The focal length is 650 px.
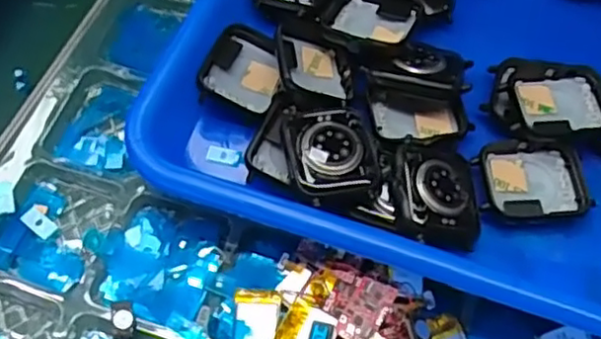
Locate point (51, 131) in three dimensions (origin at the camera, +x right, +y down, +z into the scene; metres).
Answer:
(-0.110, -0.017, 0.290)

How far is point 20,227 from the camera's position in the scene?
269mm

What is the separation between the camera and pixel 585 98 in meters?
0.288

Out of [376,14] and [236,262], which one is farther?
[376,14]

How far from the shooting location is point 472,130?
11.21 inches

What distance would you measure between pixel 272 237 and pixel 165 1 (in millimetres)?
150

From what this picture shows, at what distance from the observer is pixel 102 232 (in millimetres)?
271

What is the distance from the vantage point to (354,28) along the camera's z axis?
30.2 centimetres

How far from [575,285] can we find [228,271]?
0.140m

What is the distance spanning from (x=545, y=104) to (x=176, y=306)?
0.591ft

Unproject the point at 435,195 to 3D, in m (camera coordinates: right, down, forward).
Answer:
(0.053, 0.010, 0.255)

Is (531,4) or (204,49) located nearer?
(204,49)

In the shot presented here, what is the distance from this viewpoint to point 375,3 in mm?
308

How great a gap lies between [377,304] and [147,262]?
3.70 inches

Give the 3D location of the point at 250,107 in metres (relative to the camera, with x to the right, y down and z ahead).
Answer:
(-0.022, -0.027, 0.283)

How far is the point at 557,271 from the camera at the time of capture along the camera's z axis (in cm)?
26.4

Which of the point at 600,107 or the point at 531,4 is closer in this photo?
the point at 600,107

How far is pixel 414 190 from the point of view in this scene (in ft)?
0.840

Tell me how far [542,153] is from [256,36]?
13.9cm

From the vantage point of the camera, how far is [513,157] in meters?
0.283

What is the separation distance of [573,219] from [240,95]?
0.499ft
